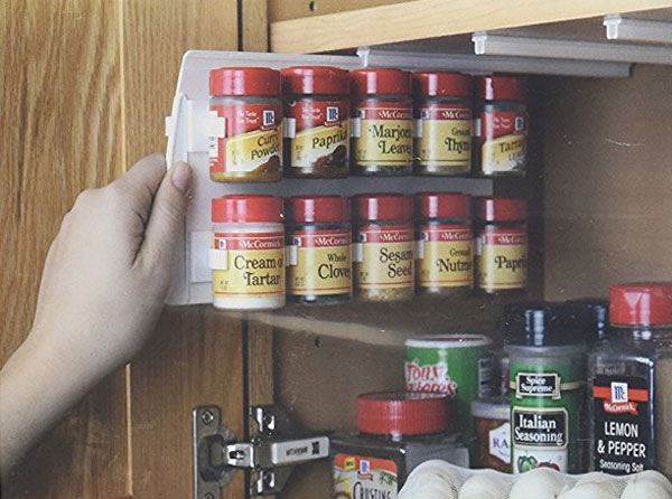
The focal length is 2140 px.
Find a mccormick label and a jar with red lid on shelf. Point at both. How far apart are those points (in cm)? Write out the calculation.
Mccormick label: pixel (622, 425), depth ≈ 141.3 cm
Jar with red lid on shelf: pixel (246, 125), depth ≈ 139.4 cm
Difference in the image plane ≈ 31.5 cm
Depth difference = 141.3 − 139.4 = 1.9 cm
Straight-line distance = √(difference in the image plane² + depth difference²) = √(31.5² + 1.9²) = 31.6 cm
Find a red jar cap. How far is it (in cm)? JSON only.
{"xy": [402, 413], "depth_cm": 145.0}
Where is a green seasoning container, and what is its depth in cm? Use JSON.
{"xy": [544, 386], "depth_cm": 143.0}
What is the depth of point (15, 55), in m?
1.38
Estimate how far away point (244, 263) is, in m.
1.40
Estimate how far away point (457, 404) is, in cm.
148.9
